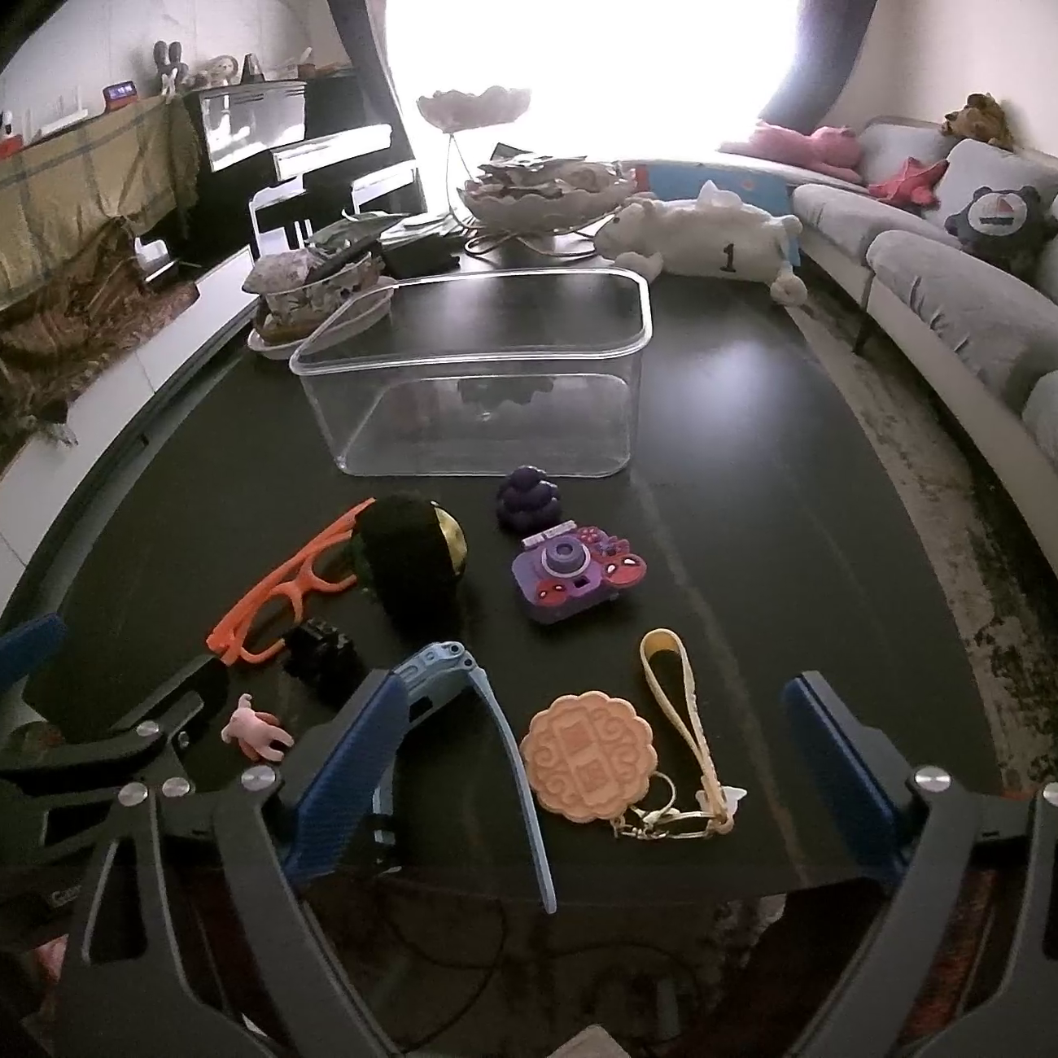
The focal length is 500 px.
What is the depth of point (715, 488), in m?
0.32
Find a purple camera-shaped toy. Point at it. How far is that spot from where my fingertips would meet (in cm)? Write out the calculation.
Where the fingertips would meet: pixel (599, 668), depth ≈ 12.9 cm
Purple camera-shaped toy: pixel (566, 570), depth ≈ 24.9 cm
Ahead = object depth - fingertip depth = 24.9 - 12.9 = 12.0 cm
Right of the fingertips ≈ -1.6 cm
Down from the fingertips ≈ -1.6 cm
Straight-line distance = sqrt(ahead^2 + right^2 + down^2) = sqrt(12.0^2 + (-1.6)^2 + (-1.6)^2) = 12.2 cm
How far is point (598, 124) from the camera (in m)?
2.03
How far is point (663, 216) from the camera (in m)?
0.55
